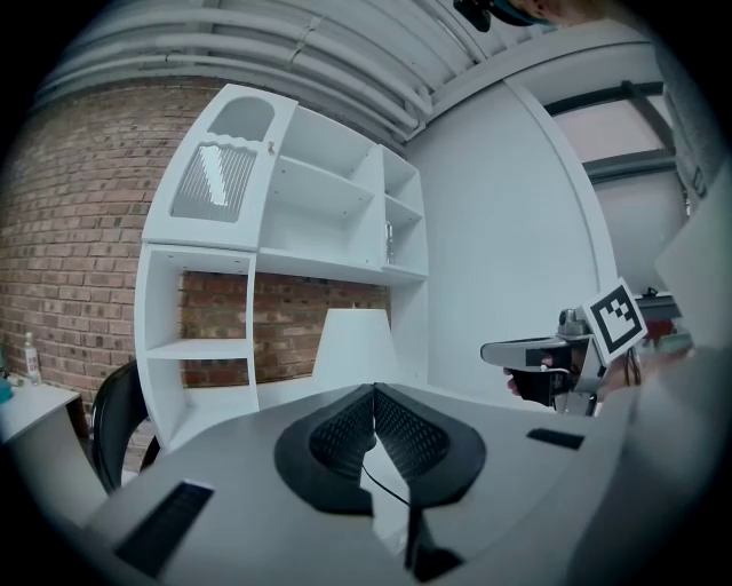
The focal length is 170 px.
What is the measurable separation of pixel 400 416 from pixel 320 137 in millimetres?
958

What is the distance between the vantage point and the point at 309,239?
0.701 m

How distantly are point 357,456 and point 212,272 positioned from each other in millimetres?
754

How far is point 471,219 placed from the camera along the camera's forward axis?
0.910m

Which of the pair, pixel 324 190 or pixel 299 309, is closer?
pixel 324 190

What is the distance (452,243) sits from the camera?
101.2 cm

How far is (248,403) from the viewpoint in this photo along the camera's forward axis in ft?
1.586

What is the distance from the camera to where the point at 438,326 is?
3.506 ft

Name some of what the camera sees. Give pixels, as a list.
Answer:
- lamp (355, 343)

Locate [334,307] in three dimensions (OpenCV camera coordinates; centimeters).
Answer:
(-16.2, 6.0, 82.8)

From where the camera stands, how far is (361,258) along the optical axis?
69.4 cm

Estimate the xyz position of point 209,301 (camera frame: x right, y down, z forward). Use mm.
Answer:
(-590, 24, 513)

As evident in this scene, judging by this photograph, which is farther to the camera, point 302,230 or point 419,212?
point 419,212

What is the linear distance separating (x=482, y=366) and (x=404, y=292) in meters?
0.621

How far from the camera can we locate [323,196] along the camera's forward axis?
0.630 metres

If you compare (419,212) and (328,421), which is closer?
(328,421)

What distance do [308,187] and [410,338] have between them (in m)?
0.809

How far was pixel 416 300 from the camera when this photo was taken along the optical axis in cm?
82.1
